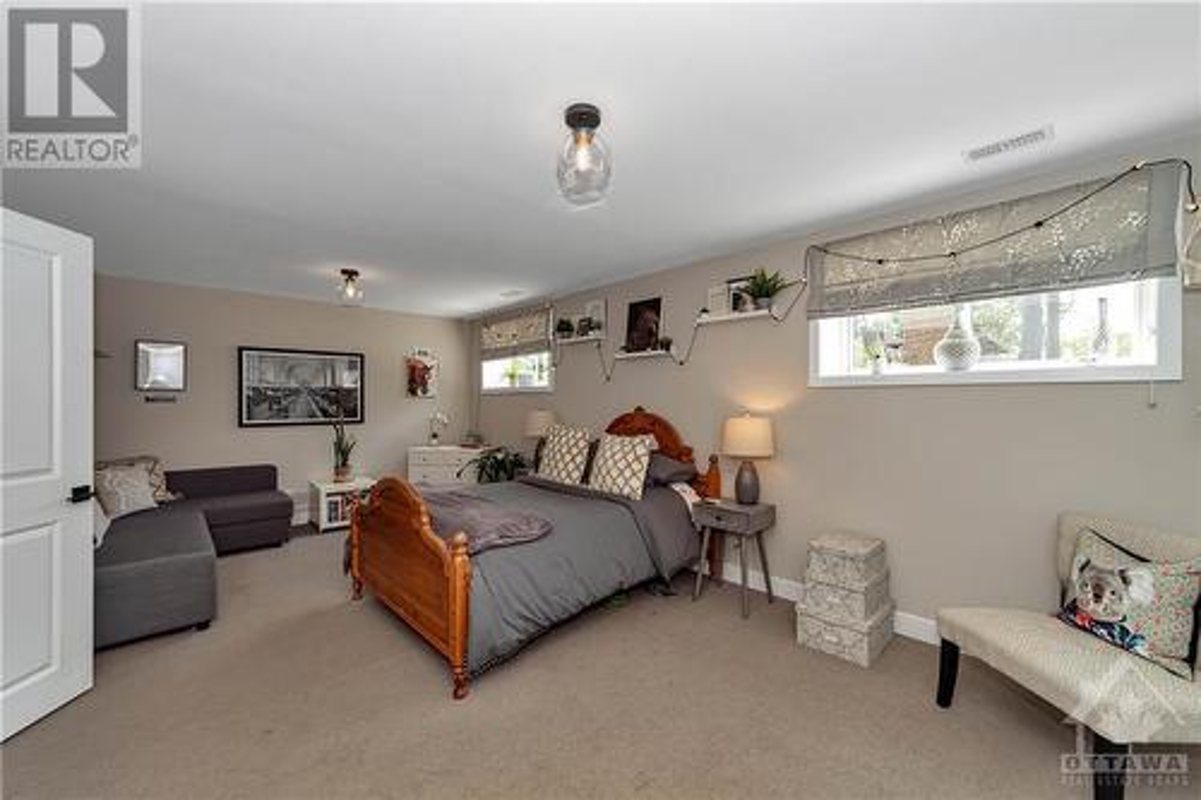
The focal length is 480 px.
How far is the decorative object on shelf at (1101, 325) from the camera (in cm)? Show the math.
Endpoints: (1104, 296), (1099, 361)
Real span ≈ 30.6 cm
Span in pixels = √((1104 - 1099)² + (361 - 296)²) = 65 px
Distance from the camera = focal length × real span / span in pixels = 480 × 30.6 / 65 = 226.0 cm
